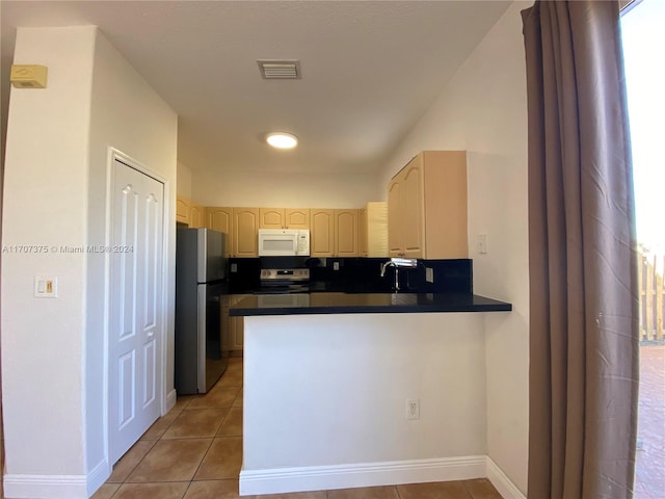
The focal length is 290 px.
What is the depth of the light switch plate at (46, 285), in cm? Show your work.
Opposite edges: (34, 287), (57, 287)
Actual size ~ 11.8 cm
Apparent size = 57 - 34 = 23 px
Distance = focal length * actual size / apparent size = 290 * 11.8 / 23 = 148.8 cm
